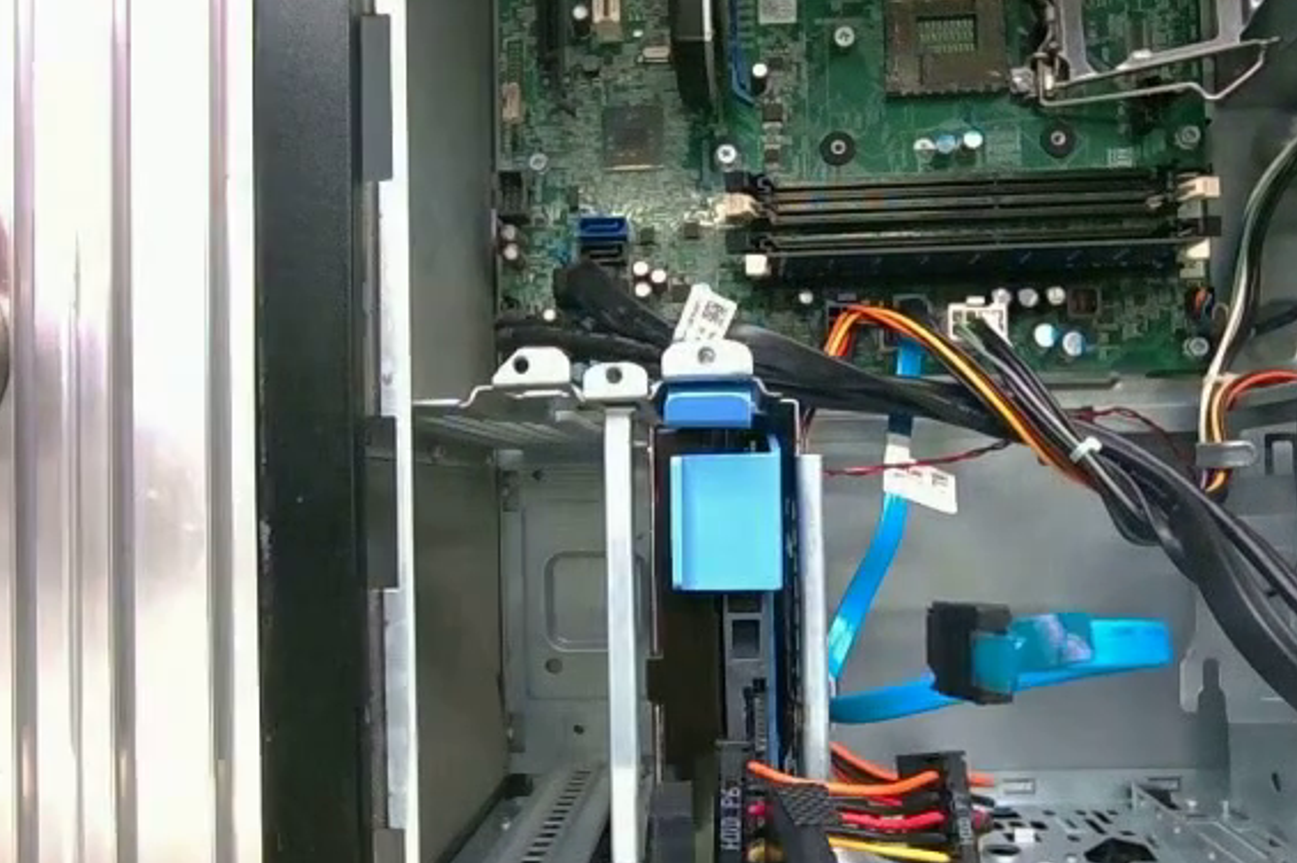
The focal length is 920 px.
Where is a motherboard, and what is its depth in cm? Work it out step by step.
Location: (781, 111)
Opposite edges: (499, 145), (1204, 145)
Apparent size = 1204 - 499 = 705 px
True size ~ 24.1 cm
Distance = focal length * true size / apparent size = 920 * 24.1 / 705 = 31.4 cm
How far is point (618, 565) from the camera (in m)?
0.178
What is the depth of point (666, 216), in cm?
31.7
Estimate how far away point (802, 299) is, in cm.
30.3
